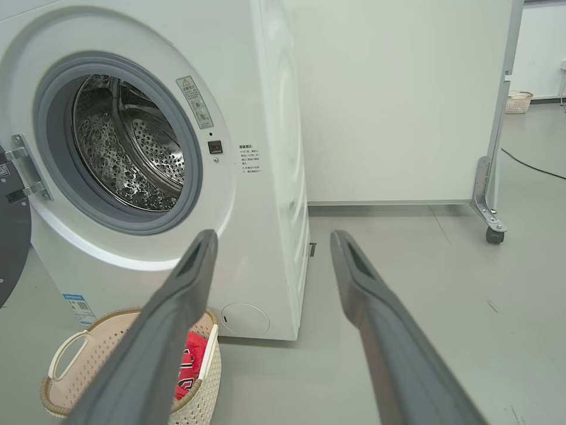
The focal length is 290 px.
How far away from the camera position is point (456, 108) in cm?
85.9

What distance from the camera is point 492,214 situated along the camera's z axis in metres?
0.890

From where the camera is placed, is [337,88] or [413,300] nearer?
[413,300]

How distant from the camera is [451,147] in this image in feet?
2.962

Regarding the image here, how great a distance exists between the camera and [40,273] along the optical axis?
93.5 centimetres

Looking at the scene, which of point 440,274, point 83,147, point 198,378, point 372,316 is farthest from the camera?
point 440,274

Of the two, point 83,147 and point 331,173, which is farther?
point 331,173

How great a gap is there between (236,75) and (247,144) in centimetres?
8.6

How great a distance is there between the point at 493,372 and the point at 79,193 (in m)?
0.823

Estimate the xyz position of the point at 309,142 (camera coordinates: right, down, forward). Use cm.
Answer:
(7.9, -22.5, 95.2)

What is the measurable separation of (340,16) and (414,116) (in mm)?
339

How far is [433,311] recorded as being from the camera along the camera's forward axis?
25.44 inches

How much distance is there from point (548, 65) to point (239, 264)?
3107mm

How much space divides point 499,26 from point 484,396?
33.57 inches

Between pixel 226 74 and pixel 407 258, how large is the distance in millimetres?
690

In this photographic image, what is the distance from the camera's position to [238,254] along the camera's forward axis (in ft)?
1.613

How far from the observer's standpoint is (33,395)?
0.517m

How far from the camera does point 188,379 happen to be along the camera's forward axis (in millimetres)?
471

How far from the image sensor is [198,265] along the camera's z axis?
86mm

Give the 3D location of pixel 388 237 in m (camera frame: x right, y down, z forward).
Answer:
(0.327, 0.078, 0.937)

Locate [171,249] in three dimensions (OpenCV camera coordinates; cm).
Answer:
(-21.4, 6.9, 52.7)

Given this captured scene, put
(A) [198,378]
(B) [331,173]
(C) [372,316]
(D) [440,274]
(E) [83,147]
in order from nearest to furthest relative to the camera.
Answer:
(C) [372,316] < (A) [198,378] < (E) [83,147] < (D) [440,274] < (B) [331,173]
